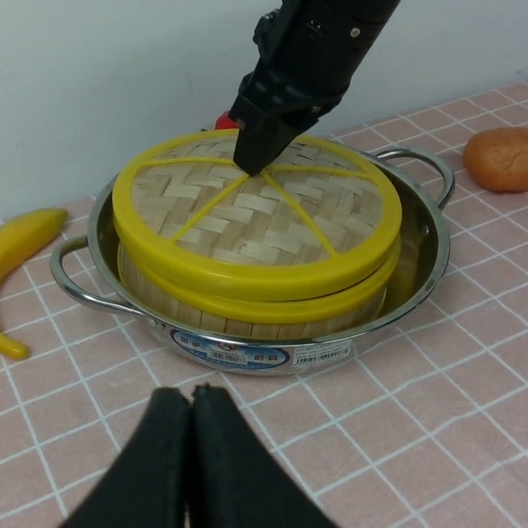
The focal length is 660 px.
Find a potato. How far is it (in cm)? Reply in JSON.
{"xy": [512, 155], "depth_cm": 62.2}
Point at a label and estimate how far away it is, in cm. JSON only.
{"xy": [248, 358], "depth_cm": 43.9}
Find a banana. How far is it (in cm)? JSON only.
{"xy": [23, 235], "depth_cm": 57.9}
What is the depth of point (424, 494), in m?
0.413
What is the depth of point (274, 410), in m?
0.463
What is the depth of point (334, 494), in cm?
41.3
